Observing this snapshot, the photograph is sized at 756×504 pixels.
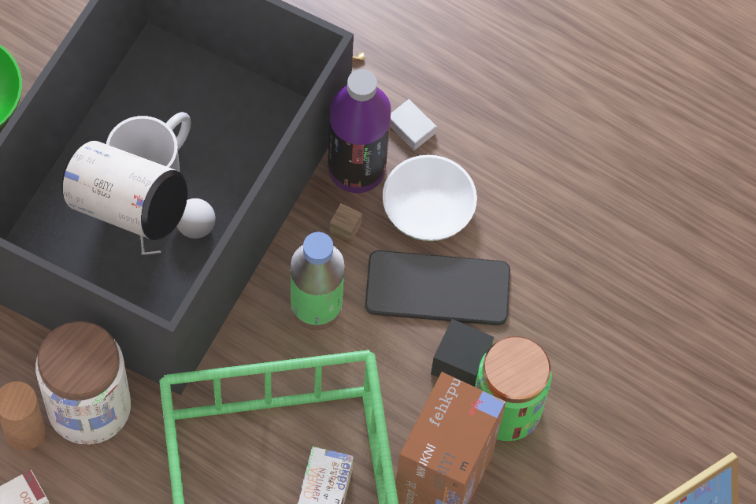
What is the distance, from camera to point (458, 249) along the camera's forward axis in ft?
7.702

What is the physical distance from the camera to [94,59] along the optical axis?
92.04 inches

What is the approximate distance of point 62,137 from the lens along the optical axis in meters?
2.354

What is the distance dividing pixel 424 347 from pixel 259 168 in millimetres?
274

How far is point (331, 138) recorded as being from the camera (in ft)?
7.531

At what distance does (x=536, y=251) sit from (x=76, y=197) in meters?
0.502

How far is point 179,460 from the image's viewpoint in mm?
2235

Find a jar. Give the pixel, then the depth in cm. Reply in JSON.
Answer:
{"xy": [516, 383], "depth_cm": 215.5}

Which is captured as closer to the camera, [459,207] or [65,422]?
[65,422]

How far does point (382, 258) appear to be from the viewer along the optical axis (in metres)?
2.330

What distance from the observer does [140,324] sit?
2137mm

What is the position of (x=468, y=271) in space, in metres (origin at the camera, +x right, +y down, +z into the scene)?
(0.096, 0.021, 2.328)

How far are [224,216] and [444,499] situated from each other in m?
0.425

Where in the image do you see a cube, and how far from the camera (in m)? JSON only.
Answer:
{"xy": [346, 222], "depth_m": 2.327}

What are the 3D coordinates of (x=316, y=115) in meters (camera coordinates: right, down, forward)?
(-0.064, -0.142, 2.269)

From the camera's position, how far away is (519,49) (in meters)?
2.455

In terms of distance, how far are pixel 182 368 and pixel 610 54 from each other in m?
0.622
